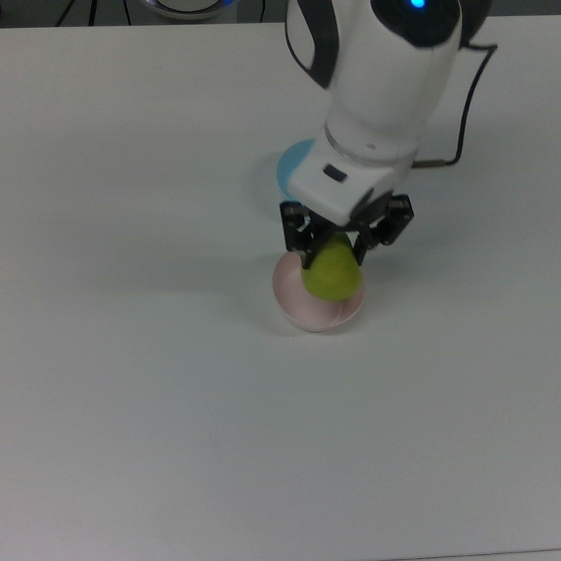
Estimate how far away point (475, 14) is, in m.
0.59
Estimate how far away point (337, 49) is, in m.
0.55
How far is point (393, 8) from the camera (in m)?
0.49
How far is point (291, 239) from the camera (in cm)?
73.7
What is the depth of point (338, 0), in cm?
54.3
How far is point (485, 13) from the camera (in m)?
0.60
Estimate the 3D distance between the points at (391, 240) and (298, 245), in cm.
10.4
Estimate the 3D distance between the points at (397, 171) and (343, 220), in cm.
6.8
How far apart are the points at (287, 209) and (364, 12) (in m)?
0.25
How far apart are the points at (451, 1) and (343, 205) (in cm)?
17.6
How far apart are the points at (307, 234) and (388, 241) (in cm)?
8.9
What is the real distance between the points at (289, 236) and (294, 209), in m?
0.03
